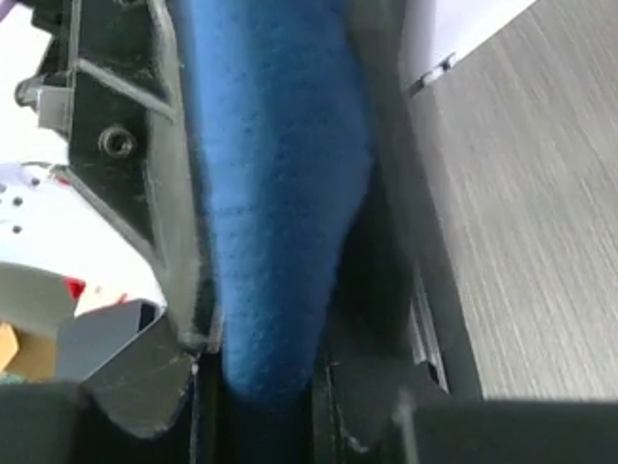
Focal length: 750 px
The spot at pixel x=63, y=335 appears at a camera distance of 38.7 inches.
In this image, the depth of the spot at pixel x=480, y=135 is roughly 24.3 inches.
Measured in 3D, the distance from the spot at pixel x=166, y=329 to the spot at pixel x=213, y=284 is 0.7 inches.
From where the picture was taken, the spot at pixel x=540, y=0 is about 24.7 inches away.
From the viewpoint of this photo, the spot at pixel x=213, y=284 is 3.7 inches away.
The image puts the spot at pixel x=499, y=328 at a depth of 20.6 inches.
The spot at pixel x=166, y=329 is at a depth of 4.2 inches.
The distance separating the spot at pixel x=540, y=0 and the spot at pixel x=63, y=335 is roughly 28.1 inches.
